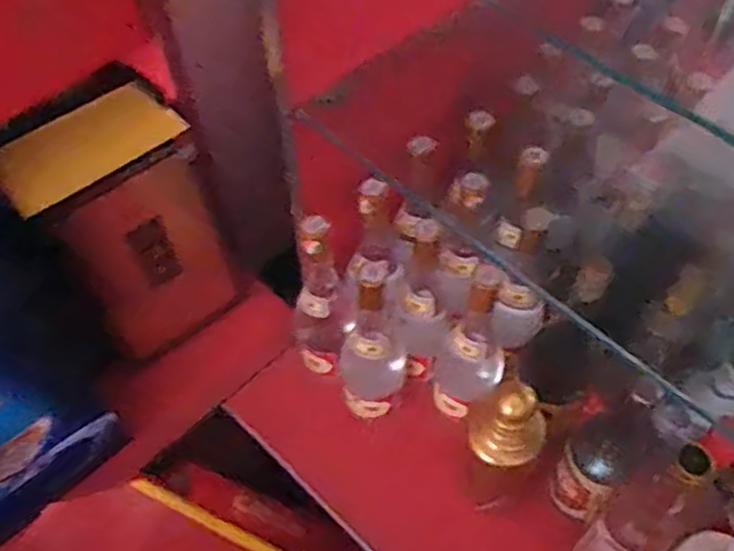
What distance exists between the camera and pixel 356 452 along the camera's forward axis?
34.71 inches

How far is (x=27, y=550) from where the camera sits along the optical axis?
2.501ft

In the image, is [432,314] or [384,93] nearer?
[384,93]

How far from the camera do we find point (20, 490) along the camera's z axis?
0.760 meters

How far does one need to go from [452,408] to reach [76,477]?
430 mm

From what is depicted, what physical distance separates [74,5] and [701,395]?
676 millimetres

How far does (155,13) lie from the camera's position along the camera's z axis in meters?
0.688

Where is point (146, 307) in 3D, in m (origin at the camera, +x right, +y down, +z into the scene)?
(-0.253, 0.037, 0.839)

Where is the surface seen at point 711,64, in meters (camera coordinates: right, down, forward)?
(0.750, -0.461, 1.504)

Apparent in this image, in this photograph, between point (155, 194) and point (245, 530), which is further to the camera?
point (245, 530)

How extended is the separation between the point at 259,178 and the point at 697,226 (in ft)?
1.749

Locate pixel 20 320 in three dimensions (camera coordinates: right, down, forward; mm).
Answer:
(-343, 45, 735)

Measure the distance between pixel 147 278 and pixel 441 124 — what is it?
1.226ft

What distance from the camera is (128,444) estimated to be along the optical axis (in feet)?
2.811

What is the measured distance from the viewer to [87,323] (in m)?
0.795

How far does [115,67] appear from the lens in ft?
2.524

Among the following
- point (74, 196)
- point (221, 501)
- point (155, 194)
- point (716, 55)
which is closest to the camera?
point (74, 196)

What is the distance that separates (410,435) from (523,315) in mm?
223

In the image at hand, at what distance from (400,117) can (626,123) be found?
0.293m

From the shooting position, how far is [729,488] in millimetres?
713

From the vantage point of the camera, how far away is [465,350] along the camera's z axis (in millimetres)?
733

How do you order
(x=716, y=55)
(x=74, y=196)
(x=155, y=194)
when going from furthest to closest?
1. (x=716, y=55)
2. (x=155, y=194)
3. (x=74, y=196)

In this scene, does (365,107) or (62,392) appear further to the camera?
(62,392)
